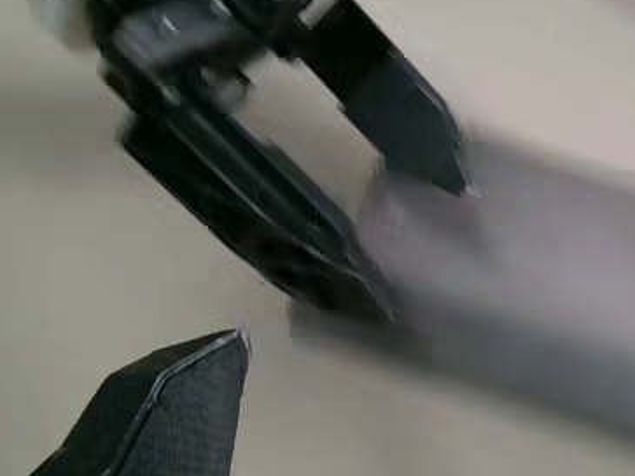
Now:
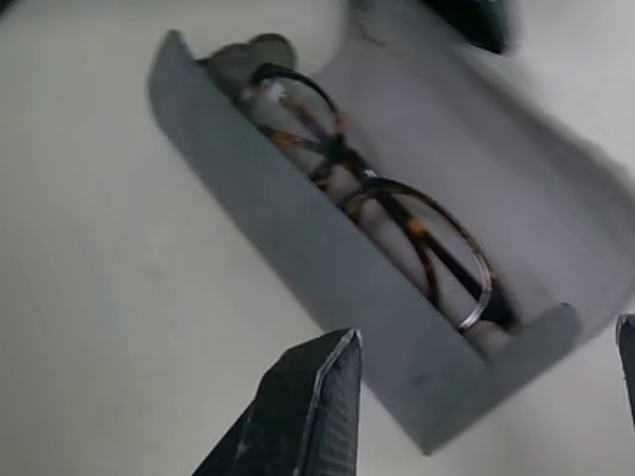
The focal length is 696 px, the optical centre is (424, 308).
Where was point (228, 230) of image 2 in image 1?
hidden
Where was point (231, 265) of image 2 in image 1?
hidden
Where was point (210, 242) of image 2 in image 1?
hidden
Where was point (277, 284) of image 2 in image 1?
out of view
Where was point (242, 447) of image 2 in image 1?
on the gripper
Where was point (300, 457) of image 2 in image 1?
on the gripper
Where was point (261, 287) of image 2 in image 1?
out of view
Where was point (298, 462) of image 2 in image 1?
on the gripper
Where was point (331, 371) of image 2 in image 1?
on the gripper
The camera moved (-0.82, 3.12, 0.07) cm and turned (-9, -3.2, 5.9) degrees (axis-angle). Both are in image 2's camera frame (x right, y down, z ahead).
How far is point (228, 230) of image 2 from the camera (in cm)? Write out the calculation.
Same point in image 1: hidden, so can't triangulate
Depth ≈ 22.5 cm
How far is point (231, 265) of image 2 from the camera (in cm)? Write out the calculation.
Same point in image 1: hidden, so can't triangulate
Depth ≈ 21.6 cm
